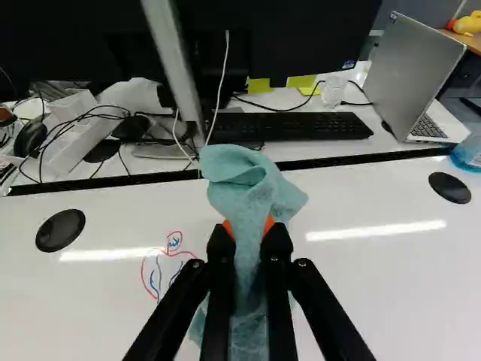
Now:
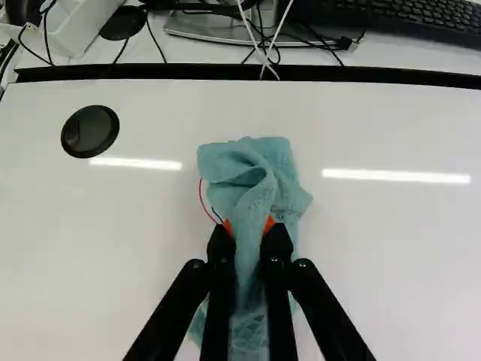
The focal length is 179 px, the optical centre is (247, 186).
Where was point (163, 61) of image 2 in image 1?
[127, 174]
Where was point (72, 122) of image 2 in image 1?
[46, 224]
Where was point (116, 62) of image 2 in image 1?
[92, 177]
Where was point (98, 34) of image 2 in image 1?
[82, 159]
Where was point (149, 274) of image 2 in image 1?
[87, 352]
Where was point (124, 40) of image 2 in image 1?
[100, 163]
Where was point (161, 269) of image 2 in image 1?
[99, 346]
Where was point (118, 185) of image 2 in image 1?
[74, 272]
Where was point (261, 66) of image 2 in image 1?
[197, 170]
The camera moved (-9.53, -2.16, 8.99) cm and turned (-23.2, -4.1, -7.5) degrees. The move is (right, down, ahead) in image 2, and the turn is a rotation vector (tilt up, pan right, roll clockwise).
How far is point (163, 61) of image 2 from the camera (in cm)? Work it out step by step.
Match in image 1: (127, 174)
Lens distortion: small
Corrected for the turn = (127, 174) rotated by (23.2, 4.1, 7.5) degrees = (138, 80)
Disparity in x = 138 - 163 = -25 px
Pixels from centre = 138 - 247 = -109 px
Depth = (focal length * move right - pixels from centre * move ahead) / disparity = (179 * (-9.53) - (-109) * 8.99) / (-25) = (-1705.87 - (-979.91)) / (-25) = -725.96 / (-25) = 29.0 cm
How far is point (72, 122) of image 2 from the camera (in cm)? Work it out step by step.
Match in image 1: (46, 224)
Lens distortion: too large to triangulate
Estimated depth: about 26.6 cm
